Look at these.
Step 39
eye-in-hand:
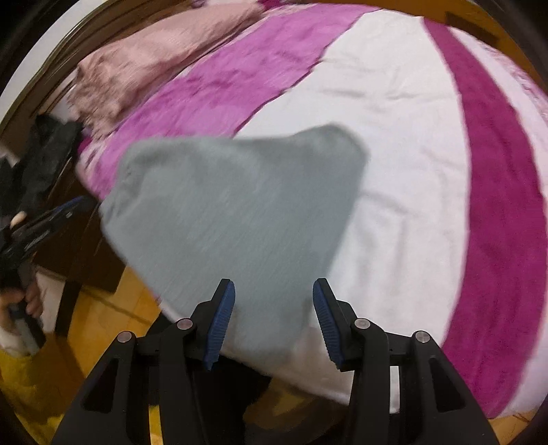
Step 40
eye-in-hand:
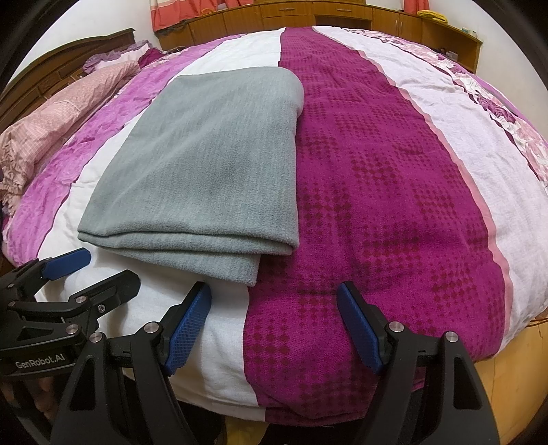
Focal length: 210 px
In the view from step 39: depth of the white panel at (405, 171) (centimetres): 17.6
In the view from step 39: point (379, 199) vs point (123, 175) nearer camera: point (379, 199)
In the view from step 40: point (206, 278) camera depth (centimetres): 10.7
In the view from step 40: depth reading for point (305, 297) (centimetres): 9.8
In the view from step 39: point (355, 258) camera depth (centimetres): 15.6
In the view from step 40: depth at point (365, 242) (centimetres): 10.6
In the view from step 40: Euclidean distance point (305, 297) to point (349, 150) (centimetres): 10.5
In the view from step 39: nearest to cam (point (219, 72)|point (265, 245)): point (265, 245)
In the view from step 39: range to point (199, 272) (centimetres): 17.7
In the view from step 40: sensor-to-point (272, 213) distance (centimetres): 9.0
